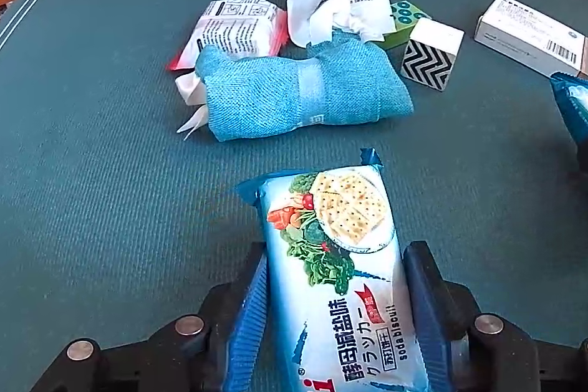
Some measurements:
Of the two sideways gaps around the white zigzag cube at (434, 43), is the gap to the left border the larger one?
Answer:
yes
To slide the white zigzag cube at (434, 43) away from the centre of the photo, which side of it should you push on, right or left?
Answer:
left
